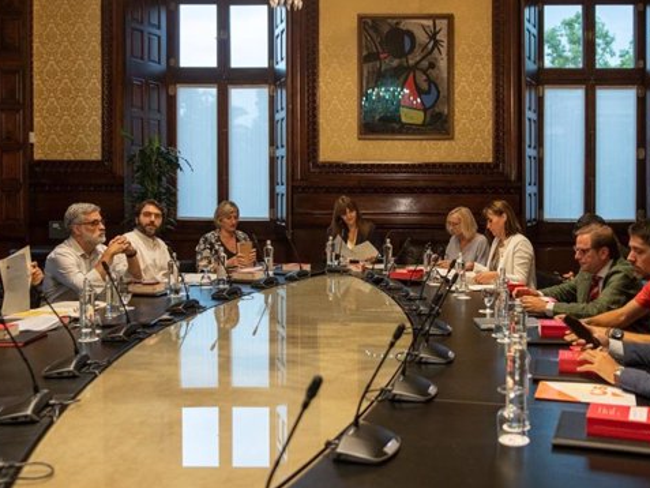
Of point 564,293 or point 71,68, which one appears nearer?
point 564,293

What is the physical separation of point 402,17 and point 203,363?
6.26 meters

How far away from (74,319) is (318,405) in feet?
6.14

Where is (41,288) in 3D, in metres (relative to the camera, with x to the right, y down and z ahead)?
(-1.62, 0.25, 5.10)

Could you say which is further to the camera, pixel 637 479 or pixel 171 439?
pixel 171 439

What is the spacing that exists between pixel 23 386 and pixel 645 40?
813cm

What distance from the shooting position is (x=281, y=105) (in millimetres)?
9064

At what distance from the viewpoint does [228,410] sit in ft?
8.36

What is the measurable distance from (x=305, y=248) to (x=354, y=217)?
150 centimetres

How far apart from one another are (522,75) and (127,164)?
13.2 ft

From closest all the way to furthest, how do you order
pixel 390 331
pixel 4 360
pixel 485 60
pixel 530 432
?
1. pixel 530 432
2. pixel 4 360
3. pixel 390 331
4. pixel 485 60

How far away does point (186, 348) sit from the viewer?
3581 millimetres

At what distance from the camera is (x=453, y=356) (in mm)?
3148

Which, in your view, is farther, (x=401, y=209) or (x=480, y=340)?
(x=401, y=209)

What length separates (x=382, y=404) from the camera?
2.53 metres

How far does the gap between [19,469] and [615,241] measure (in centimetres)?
331

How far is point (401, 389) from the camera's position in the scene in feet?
8.47

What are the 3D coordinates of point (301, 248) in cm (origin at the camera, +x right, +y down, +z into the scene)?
(-23, 5, 886)

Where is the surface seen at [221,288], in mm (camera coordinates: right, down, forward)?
(-622, 266, 5315)

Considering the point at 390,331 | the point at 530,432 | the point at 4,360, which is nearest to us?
the point at 530,432

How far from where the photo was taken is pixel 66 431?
2.33 meters

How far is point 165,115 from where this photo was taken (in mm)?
9524

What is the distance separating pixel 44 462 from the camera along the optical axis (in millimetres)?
2052
